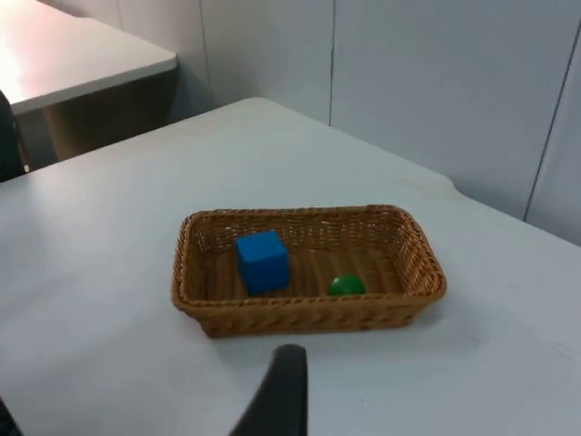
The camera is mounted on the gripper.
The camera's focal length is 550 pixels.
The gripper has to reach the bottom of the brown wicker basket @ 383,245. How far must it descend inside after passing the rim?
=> 5.6 cm
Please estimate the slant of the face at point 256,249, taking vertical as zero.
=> 89 degrees
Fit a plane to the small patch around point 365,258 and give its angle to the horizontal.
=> 1 degree
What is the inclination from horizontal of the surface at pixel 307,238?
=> 69 degrees
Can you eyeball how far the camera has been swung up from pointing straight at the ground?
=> 55 degrees
